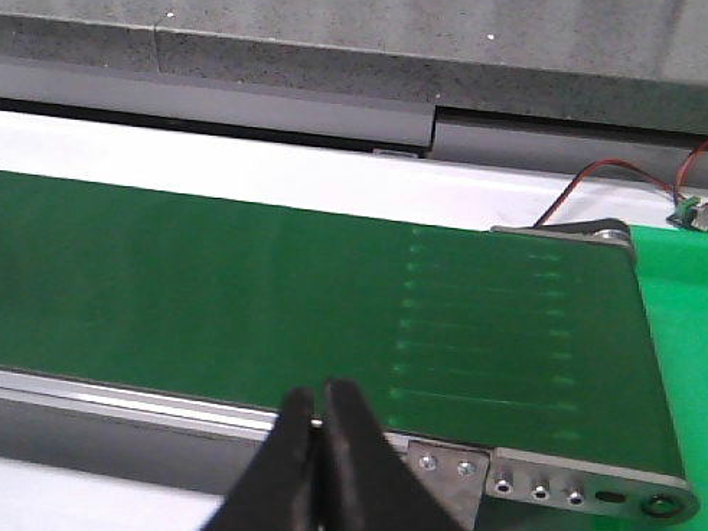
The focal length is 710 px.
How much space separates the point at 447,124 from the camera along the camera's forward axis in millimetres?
586

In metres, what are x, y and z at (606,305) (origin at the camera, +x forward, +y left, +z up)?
(0.370, -0.127, -0.020)

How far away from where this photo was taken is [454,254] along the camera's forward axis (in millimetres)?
395

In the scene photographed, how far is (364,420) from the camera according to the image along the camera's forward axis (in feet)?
0.327

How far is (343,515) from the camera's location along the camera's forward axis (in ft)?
0.264

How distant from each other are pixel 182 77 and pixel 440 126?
21.7cm

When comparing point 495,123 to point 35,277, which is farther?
point 495,123

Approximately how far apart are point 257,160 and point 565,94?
0.805 ft

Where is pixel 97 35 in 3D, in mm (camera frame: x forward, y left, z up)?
(557, 205, 184)

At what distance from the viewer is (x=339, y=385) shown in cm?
11.4

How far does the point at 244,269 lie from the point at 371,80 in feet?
0.777

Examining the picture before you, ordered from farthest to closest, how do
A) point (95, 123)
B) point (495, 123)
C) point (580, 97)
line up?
point (95, 123), point (495, 123), point (580, 97)

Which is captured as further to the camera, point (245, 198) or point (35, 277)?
point (245, 198)

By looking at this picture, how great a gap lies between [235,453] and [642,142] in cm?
41.3

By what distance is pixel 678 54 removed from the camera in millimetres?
557

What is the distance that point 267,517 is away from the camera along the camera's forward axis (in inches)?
2.99

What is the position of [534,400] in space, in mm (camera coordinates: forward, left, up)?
(321, -79, -59)

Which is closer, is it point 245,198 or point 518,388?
point 518,388

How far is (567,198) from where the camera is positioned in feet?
1.848

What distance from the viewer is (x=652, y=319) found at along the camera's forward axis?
0.462 m

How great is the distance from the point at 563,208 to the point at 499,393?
0.267 m

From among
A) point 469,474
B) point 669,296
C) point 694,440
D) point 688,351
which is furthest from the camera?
point 669,296
